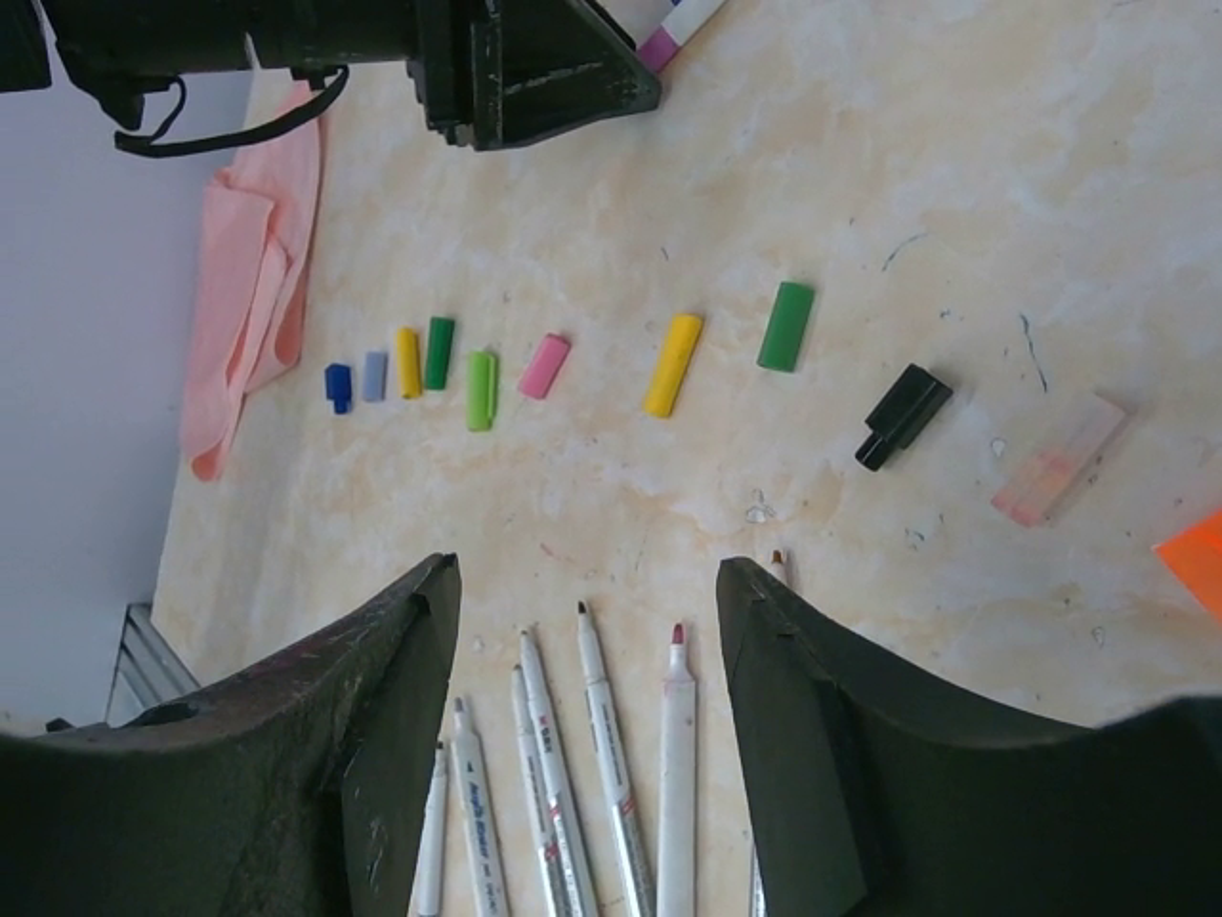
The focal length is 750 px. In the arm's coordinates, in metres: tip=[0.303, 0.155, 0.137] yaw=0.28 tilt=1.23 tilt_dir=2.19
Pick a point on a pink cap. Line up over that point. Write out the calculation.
Pink cap: at (554, 348)
Where the gripper would land: (866, 592)
Offset right in the image ≈ -0.137 m
Offset up in the image ≈ 0.115 m
Image right, in the arm's axes = (cos(yaw), sin(yaw)) = (cos(0.28), sin(0.28)) = (0.961, 0.276)
Image up, in the arm's axes = (-sin(yaw), cos(yaw)) = (-0.276, 0.961)
Move = offset right × image right + offset up × image up = -0.137 × (0.961, 0.276) + 0.115 × (-0.276, 0.961) = (-0.163, 0.073) m
New position = tip + move = (0.303, 0.155) + (-0.163, 0.073) = (0.140, 0.228) m
Length of the move = √((-0.163)² + 0.073²) = 0.179 m
Lined up to begin with (within 0.02 m)? 0.179 ≥ 0.02, so no
